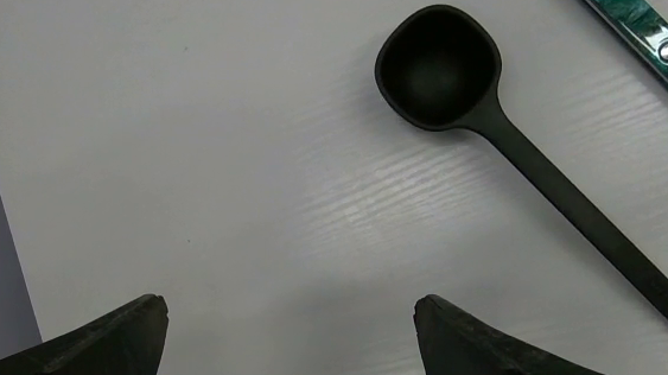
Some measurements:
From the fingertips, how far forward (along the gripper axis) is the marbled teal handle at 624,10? about 0.102 meters
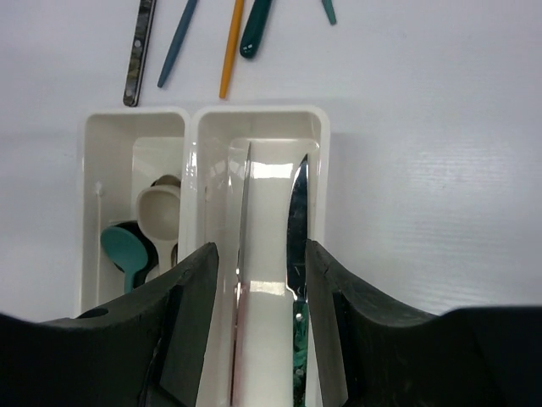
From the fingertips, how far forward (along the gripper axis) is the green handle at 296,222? about 0.086 meters
